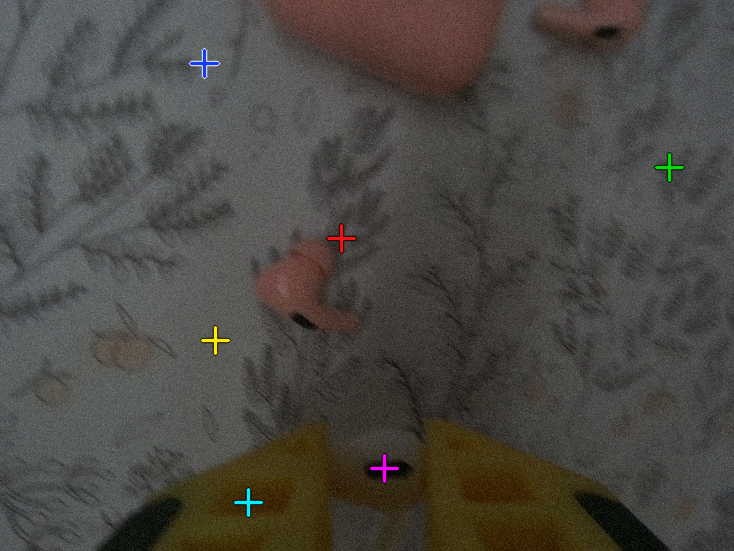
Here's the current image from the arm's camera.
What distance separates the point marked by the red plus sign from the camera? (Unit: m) 0.127
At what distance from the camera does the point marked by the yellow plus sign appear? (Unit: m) 0.122
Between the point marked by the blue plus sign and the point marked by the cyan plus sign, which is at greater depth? point marked by the blue plus sign
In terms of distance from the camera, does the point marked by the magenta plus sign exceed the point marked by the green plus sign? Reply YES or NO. NO
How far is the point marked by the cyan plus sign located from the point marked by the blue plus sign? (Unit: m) 0.096
